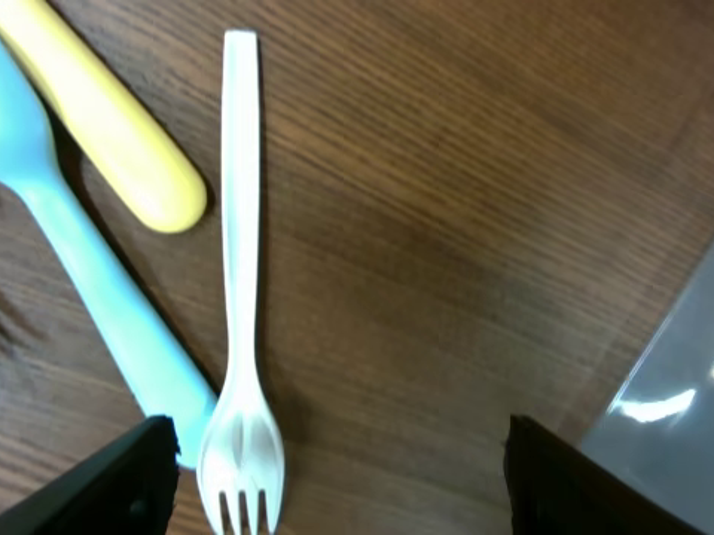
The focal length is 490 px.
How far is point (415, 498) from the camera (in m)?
0.178
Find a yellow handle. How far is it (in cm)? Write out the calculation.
Location: (137, 156)
Edges: (67, 126), (120, 83)
Apparent size = √((120 - 67)² + (126 - 83)²) = 68 px
True size ≈ 1.9 cm
Distance from the camera = focal length × true size / apparent size = 490 × 1.9 / 68 = 13.7 cm
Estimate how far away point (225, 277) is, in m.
0.151
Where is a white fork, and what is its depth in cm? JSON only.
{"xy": [243, 448], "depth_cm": 14.9}
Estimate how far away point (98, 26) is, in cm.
13.3
